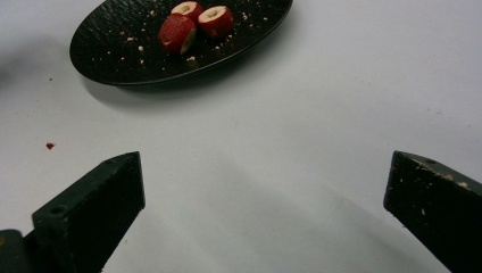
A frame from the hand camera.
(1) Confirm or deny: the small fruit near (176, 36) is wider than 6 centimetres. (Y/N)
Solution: N
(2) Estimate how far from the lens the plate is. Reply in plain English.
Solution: From the lens, the plate is about 21 centimetres away.
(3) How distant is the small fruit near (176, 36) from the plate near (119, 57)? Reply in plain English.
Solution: The direct distance between the plate near (119, 57) and the small fruit near (176, 36) works out to 7 centimetres.
